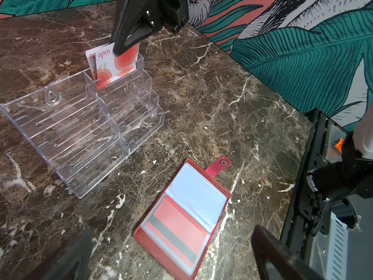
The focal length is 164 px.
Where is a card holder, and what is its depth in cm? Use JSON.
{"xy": [161, 252], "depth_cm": 23.0}
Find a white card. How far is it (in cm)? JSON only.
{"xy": [115, 63], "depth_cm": 25.0}
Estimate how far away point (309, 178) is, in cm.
36.9
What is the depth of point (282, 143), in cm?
42.7
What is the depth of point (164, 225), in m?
0.246
